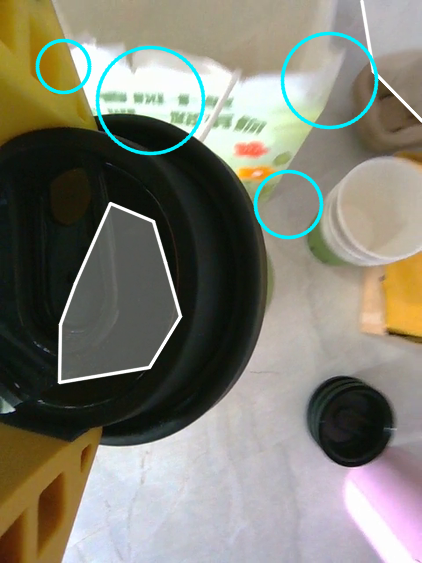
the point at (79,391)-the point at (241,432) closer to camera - the point at (79,391)
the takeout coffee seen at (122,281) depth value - 3 in
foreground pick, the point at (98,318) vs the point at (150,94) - the point at (98,318)
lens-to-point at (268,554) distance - 16 in
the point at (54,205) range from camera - 3 in
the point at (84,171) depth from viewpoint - 3 in
